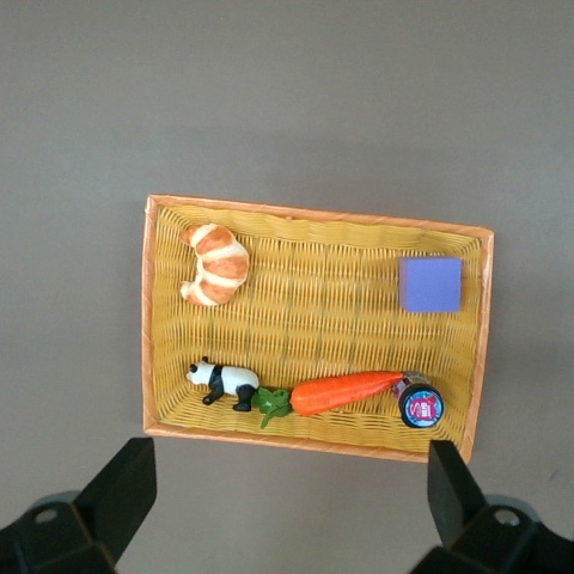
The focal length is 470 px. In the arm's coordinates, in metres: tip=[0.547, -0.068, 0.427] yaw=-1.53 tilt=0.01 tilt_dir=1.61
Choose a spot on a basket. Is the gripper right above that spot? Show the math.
Basket: at (315, 311)
Where the gripper would land: (318, 311)
Error right in the picture: about -0.003 m
Error up in the picture: about -0.001 m
Picture right, in the arm's axes = (cos(yaw), sin(yaw)) = (cos(-1.53), sin(-1.53)) = (0.041, -0.999)
Picture up, in the arm's axes = (-sin(yaw), cos(yaw)) = (0.999, 0.041)
Move = error right * picture right + error up * picture up = -0.003 * (0.041, -0.999) + (-0.001) * (0.999, 0.041) = (-0.001, 0.003) m
Target = tip + move = (0.547, -0.068) + (-0.001, 0.003) = (0.546, -0.065) m
Distance to move = sqrt((-0.001)^2 + 0.003^2) = 0.003 m
Lined up (within 0.02 m)? 0.003 < 0.02, so yes
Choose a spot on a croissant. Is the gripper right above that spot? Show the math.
Croissant: at (223, 257)
Where the gripper would land: (318, 311)
Error right in the picture: about -0.107 m
Error up in the picture: about 0.070 m
Picture right, in the arm's axes = (cos(yaw), sin(yaw)) = (cos(-1.53), sin(-1.53)) = (0.041, -0.999)
Picture up, in the arm's axes = (-sin(yaw), cos(yaw)) = (0.999, 0.041)
Move = error right * picture right + error up * picture up = -0.107 * (0.041, -0.999) + 0.070 * (0.999, 0.041) = (0.066, 0.110) m
Target = tip + move = (0.547, -0.068) + (0.066, 0.110) = (0.613, 0.042) m
Distance to move = sqrt(0.066^2 + 0.110^2) = 0.128 m
Lined up (within 0.02 m)? 0.128 >= 0.02, so no
